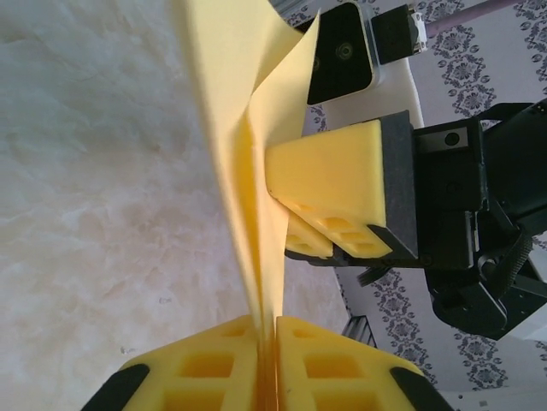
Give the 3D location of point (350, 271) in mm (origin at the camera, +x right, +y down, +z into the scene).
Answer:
(178, 136, 722)

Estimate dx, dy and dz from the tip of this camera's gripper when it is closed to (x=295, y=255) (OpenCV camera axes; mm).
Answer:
(11, -13, 57)

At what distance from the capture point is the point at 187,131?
399 millimetres

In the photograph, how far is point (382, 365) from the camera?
6.4cm

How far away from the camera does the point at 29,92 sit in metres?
0.246

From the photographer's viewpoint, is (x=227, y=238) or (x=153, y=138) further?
(x=227, y=238)

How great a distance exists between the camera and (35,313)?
0.682 ft

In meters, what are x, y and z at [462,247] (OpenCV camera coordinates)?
(0.071, 0.014, 0.122)

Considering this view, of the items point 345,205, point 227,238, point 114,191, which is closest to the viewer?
point 345,205

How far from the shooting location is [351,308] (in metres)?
0.755

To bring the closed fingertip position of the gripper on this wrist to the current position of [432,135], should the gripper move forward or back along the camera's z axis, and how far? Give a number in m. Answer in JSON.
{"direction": "forward", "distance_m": 0.035}

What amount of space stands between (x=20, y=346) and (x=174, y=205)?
17.7 cm

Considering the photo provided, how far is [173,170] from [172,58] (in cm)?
15.8

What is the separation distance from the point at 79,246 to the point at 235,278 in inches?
7.37

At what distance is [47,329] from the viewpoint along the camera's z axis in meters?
0.211

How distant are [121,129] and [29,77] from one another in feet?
0.263

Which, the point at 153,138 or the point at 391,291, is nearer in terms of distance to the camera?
the point at 153,138

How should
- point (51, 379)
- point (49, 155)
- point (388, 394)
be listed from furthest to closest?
point (49, 155) → point (51, 379) → point (388, 394)

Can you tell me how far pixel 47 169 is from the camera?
241 mm

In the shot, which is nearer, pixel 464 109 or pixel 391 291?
pixel 464 109

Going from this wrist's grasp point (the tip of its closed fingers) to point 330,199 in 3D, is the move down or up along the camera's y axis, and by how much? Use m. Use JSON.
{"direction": "up", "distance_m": 0.036}

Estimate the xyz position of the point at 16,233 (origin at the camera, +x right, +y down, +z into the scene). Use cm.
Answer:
(-16.0, 1.6, 21.2)

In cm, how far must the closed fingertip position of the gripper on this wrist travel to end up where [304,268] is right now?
48.0

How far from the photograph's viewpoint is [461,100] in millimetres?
604

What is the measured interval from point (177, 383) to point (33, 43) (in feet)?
1.006

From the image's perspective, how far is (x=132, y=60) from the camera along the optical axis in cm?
35.2

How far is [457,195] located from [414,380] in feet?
0.282
